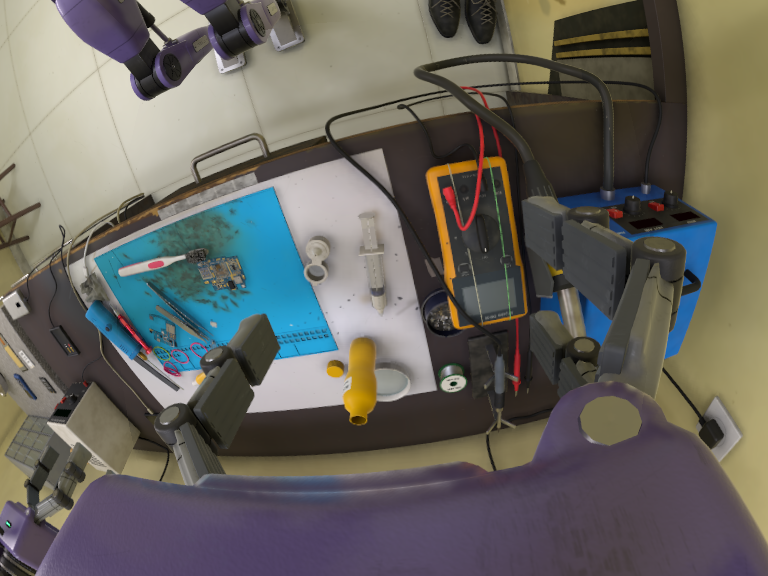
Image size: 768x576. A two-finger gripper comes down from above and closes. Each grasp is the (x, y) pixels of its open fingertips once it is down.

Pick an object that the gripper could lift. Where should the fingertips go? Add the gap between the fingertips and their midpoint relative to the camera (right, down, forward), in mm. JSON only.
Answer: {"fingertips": [[432, 378], [470, 369]], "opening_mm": 64, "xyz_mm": [110, 141, 536]}

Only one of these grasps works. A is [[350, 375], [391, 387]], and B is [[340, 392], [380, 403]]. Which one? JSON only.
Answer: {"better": "B", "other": "misses"}

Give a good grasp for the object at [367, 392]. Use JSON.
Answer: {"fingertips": [[335, 396], [385, 396]]}

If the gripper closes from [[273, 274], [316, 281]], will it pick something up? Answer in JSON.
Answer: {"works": false, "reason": "finger_hits_object"}

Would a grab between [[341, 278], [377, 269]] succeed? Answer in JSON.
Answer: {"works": false, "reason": "misses"}

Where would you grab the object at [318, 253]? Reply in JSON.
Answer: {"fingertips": [[298, 257], [337, 264]]}

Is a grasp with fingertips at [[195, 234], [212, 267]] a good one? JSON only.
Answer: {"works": true}

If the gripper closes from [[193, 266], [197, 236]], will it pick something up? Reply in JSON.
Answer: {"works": true}

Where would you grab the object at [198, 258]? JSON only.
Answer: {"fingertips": [[193, 240], [204, 265]]}

